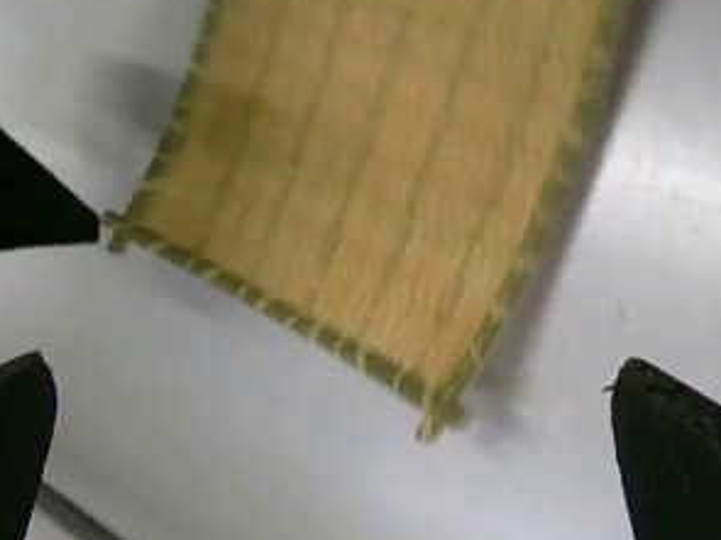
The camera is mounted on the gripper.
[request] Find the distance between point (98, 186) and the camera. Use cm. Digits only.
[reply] 52.1
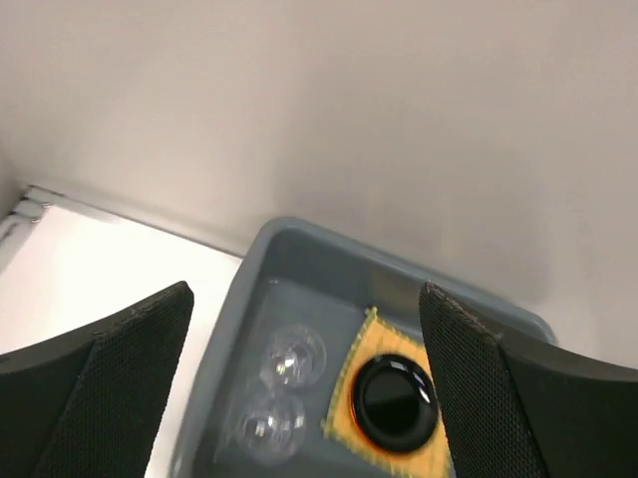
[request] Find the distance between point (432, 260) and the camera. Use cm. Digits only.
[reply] 58.7
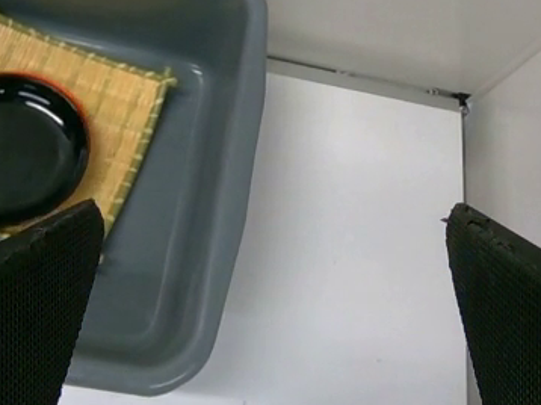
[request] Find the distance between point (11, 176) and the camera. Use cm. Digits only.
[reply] 57.3
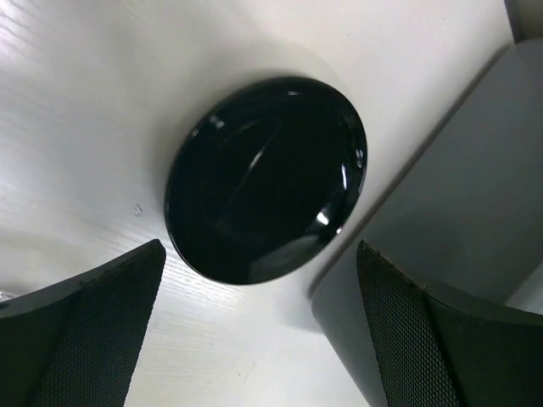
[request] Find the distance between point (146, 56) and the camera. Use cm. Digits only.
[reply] 16.3
